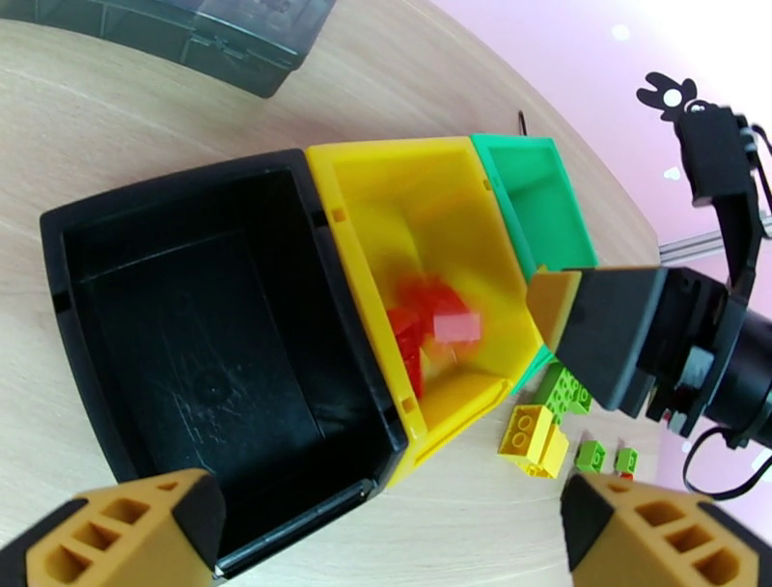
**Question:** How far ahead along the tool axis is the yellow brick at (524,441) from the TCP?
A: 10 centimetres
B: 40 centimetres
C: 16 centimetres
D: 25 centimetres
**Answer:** C

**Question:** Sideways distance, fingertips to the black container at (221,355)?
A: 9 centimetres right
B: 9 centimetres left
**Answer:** B

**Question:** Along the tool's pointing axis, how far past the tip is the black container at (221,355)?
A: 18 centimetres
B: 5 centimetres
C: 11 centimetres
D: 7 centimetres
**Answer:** C

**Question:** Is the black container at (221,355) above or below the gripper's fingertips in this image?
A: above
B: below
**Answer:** A

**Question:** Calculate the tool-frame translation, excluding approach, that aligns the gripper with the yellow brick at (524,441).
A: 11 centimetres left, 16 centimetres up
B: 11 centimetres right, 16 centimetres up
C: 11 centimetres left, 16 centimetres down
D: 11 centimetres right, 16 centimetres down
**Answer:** D

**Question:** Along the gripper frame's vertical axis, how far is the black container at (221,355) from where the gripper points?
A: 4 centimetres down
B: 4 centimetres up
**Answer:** A

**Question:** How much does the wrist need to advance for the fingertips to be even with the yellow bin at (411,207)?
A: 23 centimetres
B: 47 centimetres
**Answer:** A

